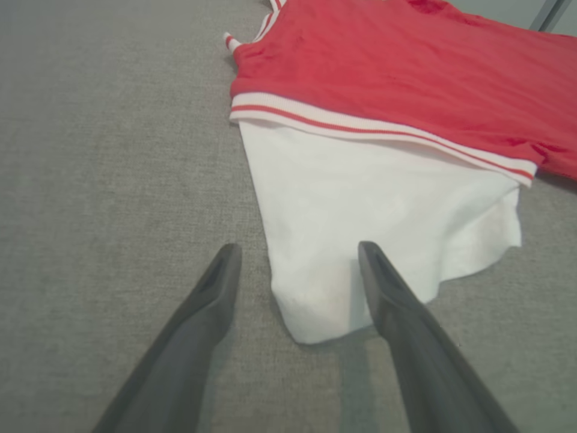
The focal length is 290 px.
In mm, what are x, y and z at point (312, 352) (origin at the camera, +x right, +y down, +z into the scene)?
(9, 49, 104)

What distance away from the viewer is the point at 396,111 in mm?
167

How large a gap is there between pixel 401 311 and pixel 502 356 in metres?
0.07

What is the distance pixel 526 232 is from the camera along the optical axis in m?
0.14

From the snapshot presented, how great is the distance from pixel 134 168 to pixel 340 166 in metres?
0.10

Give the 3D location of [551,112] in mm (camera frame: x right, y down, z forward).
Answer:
(181, -73, 191)

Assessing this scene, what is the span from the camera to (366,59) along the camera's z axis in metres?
0.20

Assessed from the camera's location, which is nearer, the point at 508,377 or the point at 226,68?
the point at 508,377

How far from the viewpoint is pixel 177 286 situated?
4.36 inches

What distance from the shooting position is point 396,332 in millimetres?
72

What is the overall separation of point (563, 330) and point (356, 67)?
18.3 centimetres

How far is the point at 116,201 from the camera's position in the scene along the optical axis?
0.13m

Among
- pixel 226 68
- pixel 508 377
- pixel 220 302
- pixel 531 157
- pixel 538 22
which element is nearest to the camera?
pixel 220 302

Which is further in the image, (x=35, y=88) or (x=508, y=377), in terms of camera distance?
(x=35, y=88)

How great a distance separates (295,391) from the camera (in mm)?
98

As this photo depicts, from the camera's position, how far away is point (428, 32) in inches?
10.45

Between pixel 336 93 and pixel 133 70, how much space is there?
120mm

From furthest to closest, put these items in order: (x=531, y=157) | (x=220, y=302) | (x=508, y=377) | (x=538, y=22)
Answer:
1. (x=538, y=22)
2. (x=531, y=157)
3. (x=508, y=377)
4. (x=220, y=302)

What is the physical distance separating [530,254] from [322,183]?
0.11 m

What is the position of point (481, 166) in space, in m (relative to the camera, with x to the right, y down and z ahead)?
(0.097, -0.025, 0.143)

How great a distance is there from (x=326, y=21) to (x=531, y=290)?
9.32 inches

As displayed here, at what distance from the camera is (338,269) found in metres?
0.11

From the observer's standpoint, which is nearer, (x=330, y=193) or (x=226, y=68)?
(x=330, y=193)
